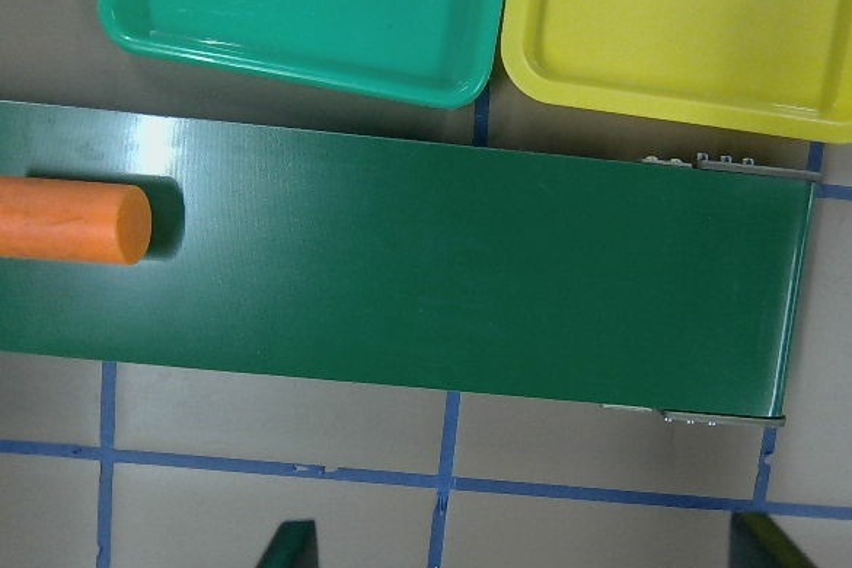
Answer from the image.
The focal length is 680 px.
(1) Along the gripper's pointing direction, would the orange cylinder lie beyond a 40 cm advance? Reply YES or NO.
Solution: NO
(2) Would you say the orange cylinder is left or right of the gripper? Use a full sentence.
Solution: To center on the orange cylinder, the arm must translate left.
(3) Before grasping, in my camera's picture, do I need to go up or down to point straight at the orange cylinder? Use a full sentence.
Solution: The gripper, to aim squarely at the orange cylinder, must move in the image up.
